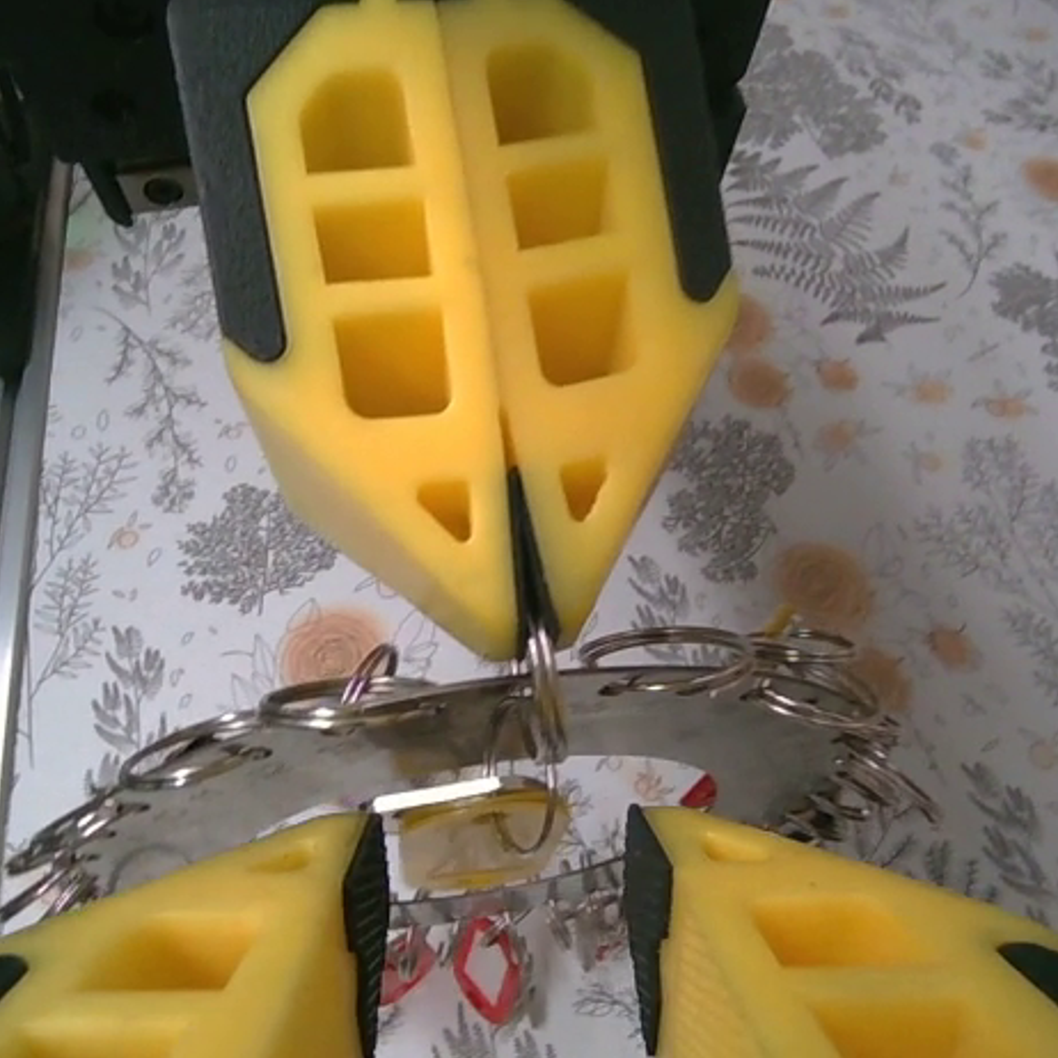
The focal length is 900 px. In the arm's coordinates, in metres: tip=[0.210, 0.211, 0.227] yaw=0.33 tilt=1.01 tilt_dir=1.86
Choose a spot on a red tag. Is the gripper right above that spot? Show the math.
Red tag: pixel (498, 1011)
Going straight down, the gripper lands at: (458, 1008)
Error right in the image ~ 0.011 m
Error up in the image ~ -0.002 m
Image right, in the arm's axes = (cos(yaw), sin(yaw)) = (cos(0.33), sin(0.33)) = (0.946, 0.324)
Image up, in the arm's axes = (-sin(yaw), cos(yaw)) = (-0.324, 0.946)
Move = error right * image right + error up * image up = 0.011 * (0.946, 0.324) + (-0.002) * (-0.324, 0.946) = (0.011, 0.002) m
Goal = tip + move = (0.210, 0.211) + (0.011, 0.002) = (0.221, 0.213) m
Length of the move = sqrt(0.011**2 + 0.002**2) = 0.011 m
Lined up (within 0.02 m)? 0.011 < 0.02, so yes
